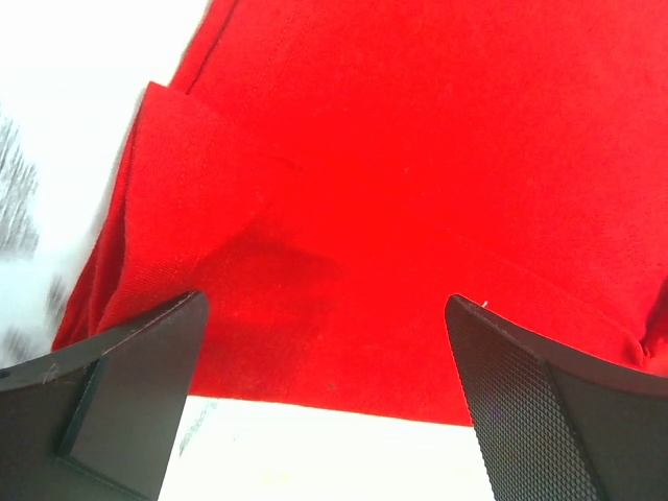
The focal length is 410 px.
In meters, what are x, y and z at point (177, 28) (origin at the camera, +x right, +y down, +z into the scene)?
(-0.045, -0.068, 0.123)

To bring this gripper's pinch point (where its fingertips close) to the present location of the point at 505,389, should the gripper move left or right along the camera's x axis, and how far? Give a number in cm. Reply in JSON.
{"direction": "right", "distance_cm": 4.6}

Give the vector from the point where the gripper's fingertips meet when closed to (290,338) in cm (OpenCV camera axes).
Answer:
(-1.4, 1.8, 2.5)

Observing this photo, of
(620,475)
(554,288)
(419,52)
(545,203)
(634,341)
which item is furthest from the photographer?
(634,341)

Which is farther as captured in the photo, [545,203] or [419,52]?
[545,203]

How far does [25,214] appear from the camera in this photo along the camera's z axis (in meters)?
0.120

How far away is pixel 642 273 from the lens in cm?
27.0

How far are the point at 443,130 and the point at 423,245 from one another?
0.052 meters

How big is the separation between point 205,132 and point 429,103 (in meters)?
0.093

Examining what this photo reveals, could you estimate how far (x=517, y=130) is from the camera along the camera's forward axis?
19.6cm

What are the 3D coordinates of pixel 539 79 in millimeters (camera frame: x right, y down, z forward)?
(102, -83, 193)

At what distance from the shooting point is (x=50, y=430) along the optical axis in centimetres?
6.8

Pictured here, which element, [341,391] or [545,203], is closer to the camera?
[341,391]

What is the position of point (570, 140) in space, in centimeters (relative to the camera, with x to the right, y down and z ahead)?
(12.9, -6.0, 21.4)

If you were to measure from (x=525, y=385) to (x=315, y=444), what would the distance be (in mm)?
141

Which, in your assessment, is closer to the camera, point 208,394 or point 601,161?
point 208,394

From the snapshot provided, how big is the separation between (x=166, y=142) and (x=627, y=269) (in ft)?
0.936

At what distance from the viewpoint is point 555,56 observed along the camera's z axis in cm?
19.3

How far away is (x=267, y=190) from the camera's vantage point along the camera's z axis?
0.151 meters

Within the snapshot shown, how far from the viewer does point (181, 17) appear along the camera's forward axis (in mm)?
122

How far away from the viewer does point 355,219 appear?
17.2 centimetres

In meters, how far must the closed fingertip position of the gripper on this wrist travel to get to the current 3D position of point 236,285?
0.035

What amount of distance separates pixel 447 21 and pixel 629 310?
237 mm

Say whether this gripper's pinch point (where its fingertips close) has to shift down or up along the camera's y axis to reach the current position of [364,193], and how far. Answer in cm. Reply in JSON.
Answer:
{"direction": "up", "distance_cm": 4.3}

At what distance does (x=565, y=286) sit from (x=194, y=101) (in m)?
0.233

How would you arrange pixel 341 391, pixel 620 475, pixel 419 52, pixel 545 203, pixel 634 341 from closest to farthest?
pixel 620 475, pixel 419 52, pixel 341 391, pixel 545 203, pixel 634 341

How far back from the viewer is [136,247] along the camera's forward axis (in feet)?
0.436
